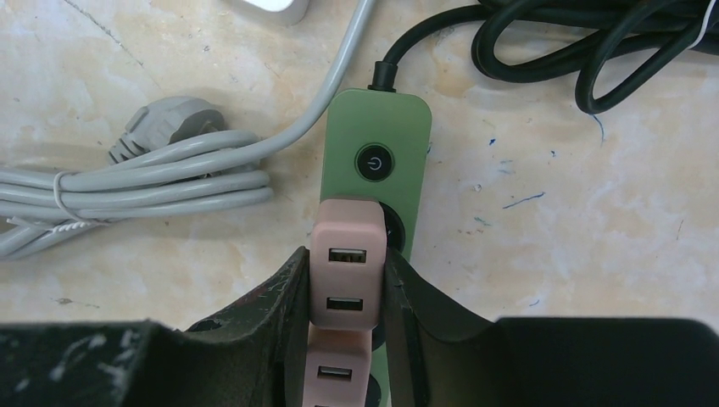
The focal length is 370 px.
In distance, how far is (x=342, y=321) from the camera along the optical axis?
129mm

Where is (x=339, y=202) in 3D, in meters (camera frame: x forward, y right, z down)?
(0.145, -0.008, -0.002)

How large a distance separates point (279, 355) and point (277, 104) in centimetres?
13.0

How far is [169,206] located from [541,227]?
0.192 meters

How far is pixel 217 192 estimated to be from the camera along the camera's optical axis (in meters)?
0.157

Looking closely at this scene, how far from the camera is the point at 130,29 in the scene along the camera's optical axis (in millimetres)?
168

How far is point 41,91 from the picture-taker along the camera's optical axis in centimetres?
17.3

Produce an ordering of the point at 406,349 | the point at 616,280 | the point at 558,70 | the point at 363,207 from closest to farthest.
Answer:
1. the point at 406,349
2. the point at 363,207
3. the point at 558,70
4. the point at 616,280

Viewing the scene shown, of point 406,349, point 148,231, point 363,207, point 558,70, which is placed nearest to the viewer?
point 406,349

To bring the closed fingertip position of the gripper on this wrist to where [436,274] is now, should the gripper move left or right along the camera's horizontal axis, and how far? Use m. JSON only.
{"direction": "right", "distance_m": 0.048}

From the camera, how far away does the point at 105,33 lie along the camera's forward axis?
0.552ft

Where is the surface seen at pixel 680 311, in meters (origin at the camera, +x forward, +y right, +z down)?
(0.230, 0.203, 0.067)

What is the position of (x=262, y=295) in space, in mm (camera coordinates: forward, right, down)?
(96, -25, 23)

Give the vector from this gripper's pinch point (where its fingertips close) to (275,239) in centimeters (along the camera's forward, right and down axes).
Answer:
(5.1, -4.2, -0.2)

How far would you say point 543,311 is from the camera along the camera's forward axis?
0.223 m

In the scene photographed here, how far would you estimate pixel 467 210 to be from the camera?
0.665ft

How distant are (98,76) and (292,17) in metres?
0.098

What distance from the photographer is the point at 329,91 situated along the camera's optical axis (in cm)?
16.4

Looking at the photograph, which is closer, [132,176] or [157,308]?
[132,176]

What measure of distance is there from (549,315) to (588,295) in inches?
1.05

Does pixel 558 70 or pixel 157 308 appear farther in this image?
pixel 157 308

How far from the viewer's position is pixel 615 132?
19.6 cm

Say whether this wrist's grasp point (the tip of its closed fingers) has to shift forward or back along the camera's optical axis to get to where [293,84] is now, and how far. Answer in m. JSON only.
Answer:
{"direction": "forward", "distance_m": 0.031}

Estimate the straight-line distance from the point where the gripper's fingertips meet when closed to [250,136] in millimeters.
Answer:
68

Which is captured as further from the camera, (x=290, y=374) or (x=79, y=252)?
(x=79, y=252)

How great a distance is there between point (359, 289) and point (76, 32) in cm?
17.5

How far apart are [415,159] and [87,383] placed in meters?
0.145
